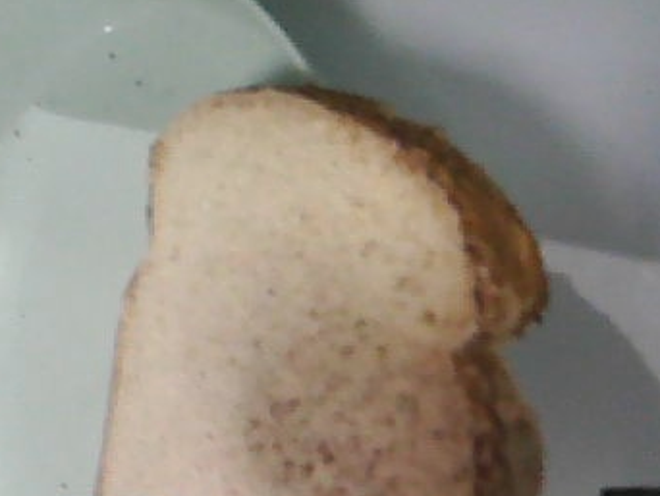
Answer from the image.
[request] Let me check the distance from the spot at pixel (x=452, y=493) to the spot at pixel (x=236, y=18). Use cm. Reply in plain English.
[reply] The Euclidean distance from the spot at pixel (x=452, y=493) to the spot at pixel (x=236, y=18) measures 9.9 cm.
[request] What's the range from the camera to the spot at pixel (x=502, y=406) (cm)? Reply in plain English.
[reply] The spot at pixel (x=502, y=406) appears at a camera distance of 12.6 cm.
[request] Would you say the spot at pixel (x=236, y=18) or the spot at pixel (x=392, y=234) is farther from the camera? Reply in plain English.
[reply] For the spot at pixel (x=236, y=18) versus the spot at pixel (x=392, y=234), the deeper object is the spot at pixel (x=236, y=18).
